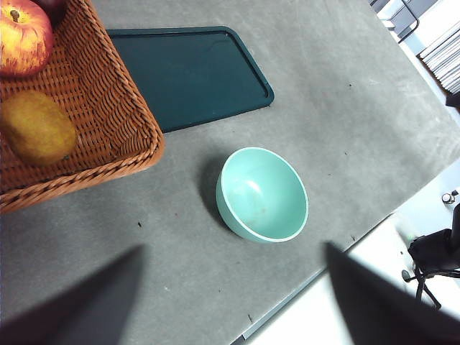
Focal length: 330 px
<question>With a dark bar growing down from the image's top, would the yellowish fruit stay uncovered longer than the red-and-yellow apple?</question>
<answer>yes</answer>
<question>A person stands in front of the camera, facing it. Which of their hands, right or left, is nearer to the red-and-yellow apple?</question>
<answer>right</answer>
<question>Gripper shoves the yellowish fruit sideways, camera view: which way does it go, right or left?</question>
<answer>left</answer>
